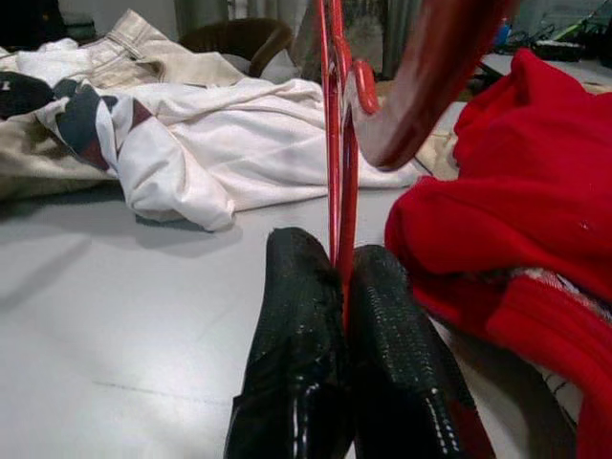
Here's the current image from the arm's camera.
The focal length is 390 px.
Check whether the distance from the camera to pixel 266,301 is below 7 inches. Yes.
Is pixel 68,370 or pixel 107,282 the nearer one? Pixel 68,370.
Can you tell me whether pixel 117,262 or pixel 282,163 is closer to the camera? Pixel 117,262.
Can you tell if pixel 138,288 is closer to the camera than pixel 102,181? Yes.
